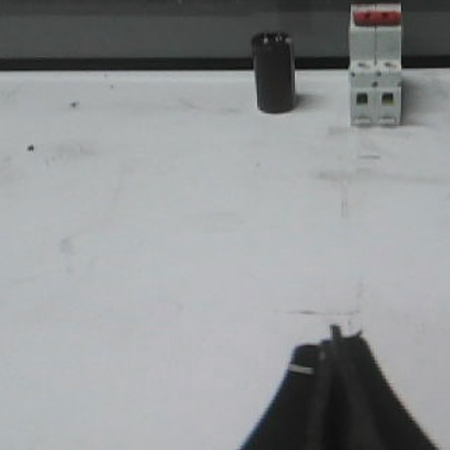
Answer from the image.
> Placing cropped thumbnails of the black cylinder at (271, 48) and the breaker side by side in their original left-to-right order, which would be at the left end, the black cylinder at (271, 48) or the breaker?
The black cylinder.
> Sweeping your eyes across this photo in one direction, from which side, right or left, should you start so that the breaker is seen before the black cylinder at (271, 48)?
Right.
